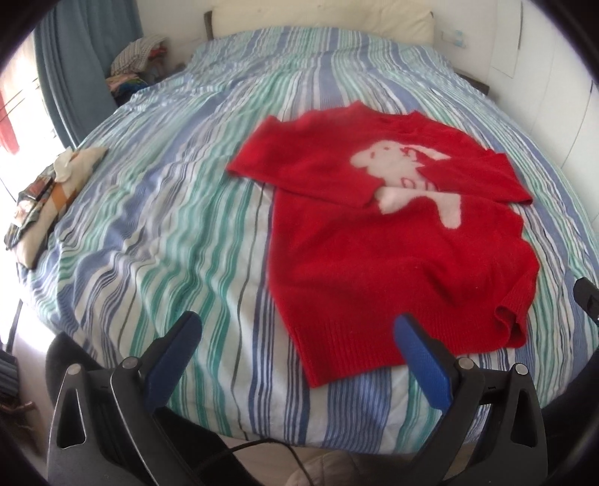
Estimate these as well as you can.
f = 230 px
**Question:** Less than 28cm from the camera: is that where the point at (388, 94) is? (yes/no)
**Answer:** No.

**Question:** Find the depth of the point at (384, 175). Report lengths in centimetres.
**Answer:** Around 28.0cm.

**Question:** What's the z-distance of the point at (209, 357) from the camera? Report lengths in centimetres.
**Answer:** Around 16.3cm.

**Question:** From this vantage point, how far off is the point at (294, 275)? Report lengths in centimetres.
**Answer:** Around 20.1cm.

